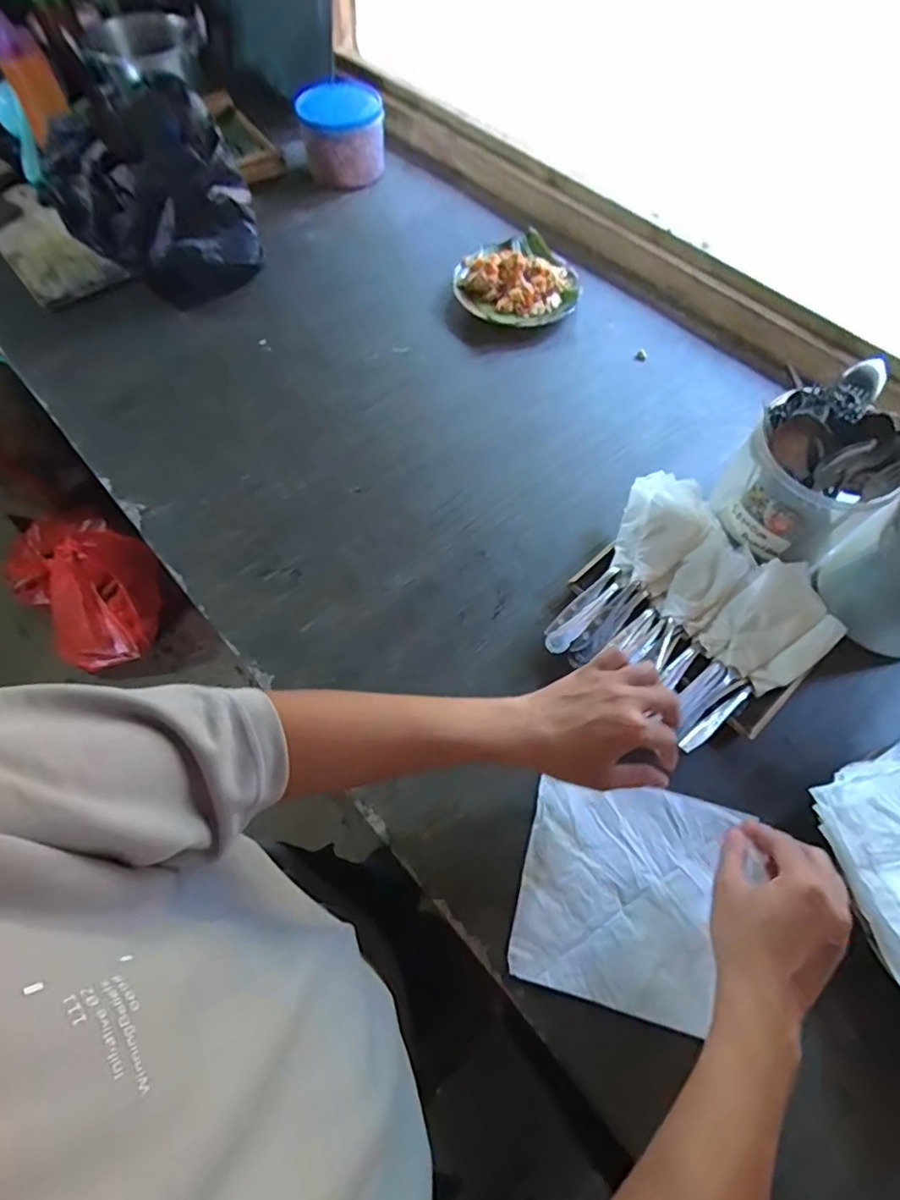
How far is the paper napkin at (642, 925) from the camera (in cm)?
46.8
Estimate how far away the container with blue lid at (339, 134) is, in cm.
94.2
